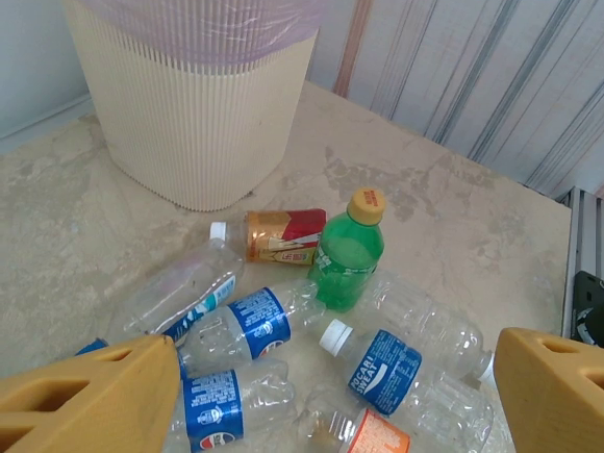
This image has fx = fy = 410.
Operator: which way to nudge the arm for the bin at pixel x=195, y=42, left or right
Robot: left
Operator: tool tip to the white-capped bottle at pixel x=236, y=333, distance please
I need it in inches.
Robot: approx. 11.2 in
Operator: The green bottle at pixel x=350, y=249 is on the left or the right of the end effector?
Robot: right
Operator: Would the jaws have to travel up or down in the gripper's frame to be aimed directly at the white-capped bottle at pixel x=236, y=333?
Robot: down
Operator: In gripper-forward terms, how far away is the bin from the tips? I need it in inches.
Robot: approx. 11.2 in
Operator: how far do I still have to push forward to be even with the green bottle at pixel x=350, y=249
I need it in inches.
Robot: approx. 9.6 in
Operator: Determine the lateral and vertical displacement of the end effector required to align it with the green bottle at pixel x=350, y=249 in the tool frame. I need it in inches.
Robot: right 0.7 in, down 5.2 in
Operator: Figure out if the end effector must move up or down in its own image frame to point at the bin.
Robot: up
